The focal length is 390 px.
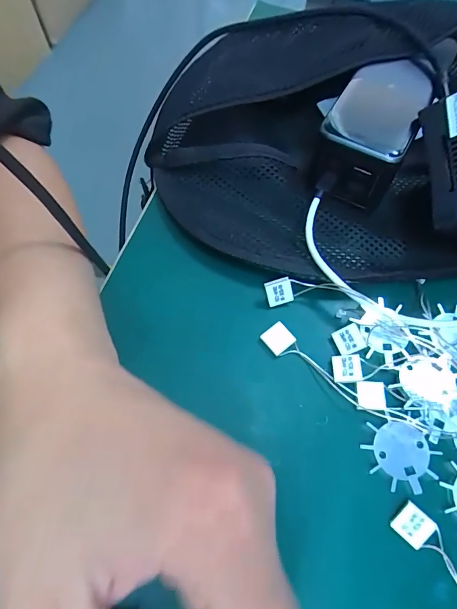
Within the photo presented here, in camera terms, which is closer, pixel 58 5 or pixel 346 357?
pixel 346 357

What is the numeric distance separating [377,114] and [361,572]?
279mm

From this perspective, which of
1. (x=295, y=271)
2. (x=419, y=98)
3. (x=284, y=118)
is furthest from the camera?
(x=284, y=118)

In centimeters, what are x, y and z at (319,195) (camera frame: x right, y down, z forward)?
(5.8, -7.0, 25.0)

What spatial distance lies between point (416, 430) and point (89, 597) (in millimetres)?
174

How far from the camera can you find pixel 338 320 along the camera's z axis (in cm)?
24.0

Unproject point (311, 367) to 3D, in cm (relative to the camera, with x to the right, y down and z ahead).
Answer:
(4.8, 3.7, 22.6)

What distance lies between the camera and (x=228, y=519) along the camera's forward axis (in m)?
0.096

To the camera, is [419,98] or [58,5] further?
[58,5]

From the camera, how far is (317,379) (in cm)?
22.3

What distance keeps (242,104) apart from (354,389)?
204 millimetres

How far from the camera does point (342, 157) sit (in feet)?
0.787

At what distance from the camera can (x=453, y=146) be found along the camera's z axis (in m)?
0.214

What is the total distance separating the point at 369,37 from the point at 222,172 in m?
0.140

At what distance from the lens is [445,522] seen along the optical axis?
0.637ft

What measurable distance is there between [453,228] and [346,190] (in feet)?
0.228

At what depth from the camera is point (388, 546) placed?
190 mm

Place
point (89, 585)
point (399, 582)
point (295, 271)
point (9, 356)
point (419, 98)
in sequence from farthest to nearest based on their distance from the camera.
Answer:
point (419, 98)
point (295, 271)
point (399, 582)
point (9, 356)
point (89, 585)

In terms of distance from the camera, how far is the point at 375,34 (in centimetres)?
27.1

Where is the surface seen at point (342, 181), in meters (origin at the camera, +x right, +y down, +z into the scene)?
(0.074, -0.080, 0.252)

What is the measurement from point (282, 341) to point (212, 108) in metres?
0.171

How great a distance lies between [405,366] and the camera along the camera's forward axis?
0.219 m
